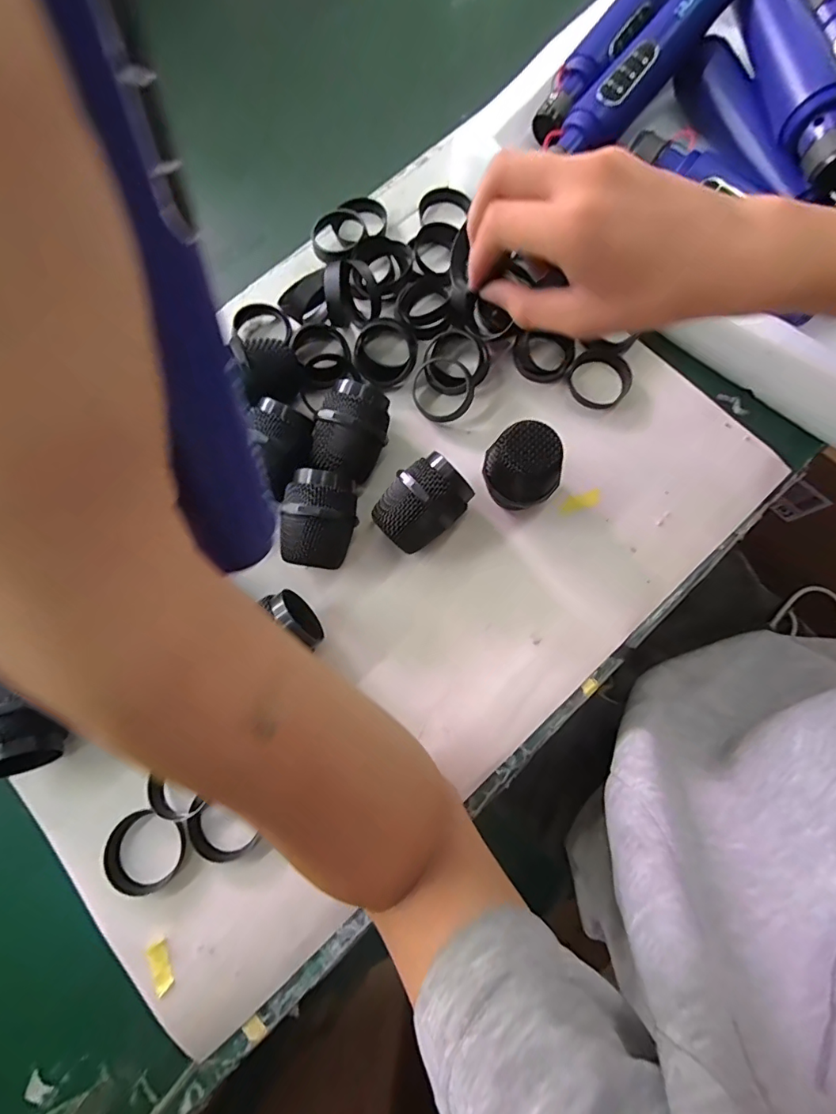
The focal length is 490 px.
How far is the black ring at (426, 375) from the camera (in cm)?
35.2
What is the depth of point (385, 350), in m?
0.347
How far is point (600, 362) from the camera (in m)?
0.356
